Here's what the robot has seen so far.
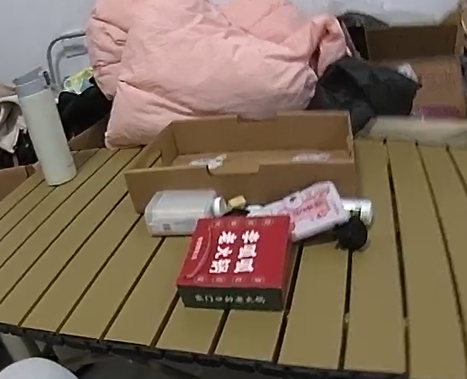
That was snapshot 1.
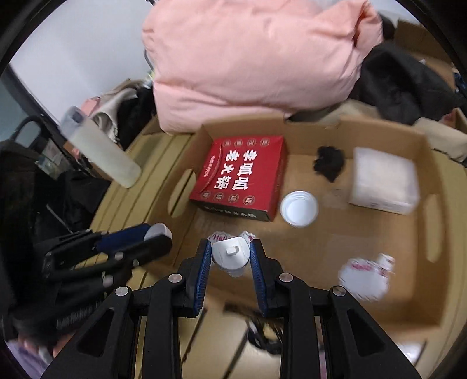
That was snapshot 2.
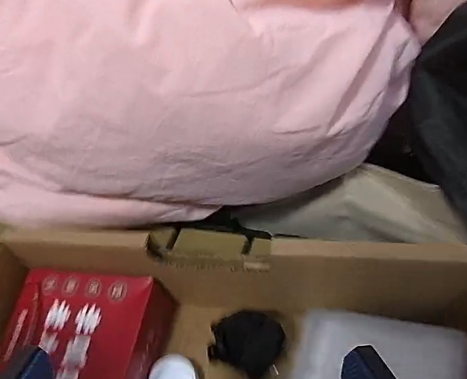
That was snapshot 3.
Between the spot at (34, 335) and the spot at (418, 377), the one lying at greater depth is the spot at (34, 335).
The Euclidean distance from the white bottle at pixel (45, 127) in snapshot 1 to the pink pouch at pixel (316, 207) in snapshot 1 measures 50.0 centimeters.
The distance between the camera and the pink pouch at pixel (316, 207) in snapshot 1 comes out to 50.7 centimeters.
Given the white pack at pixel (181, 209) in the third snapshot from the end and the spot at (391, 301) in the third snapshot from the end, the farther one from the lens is the white pack at pixel (181, 209) in the third snapshot from the end.
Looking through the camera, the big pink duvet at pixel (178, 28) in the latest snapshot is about 19.4 centimeters away.
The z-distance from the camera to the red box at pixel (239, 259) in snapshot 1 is 43.2 centimeters.
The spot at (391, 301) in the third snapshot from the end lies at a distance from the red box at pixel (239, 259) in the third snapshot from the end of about 15.7 centimeters.
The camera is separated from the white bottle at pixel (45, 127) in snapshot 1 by 73.1 centimeters.
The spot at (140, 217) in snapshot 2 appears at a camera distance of 29.6 centimeters.
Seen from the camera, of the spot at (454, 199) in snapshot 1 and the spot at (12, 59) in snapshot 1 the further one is the spot at (12, 59) in snapshot 1.
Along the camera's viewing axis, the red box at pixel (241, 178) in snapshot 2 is 20.7 centimeters out.
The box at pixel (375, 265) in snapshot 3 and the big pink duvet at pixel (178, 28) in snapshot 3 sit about 14.5 centimeters from each other.
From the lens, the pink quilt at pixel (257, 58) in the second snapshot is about 17.4 centimeters away.
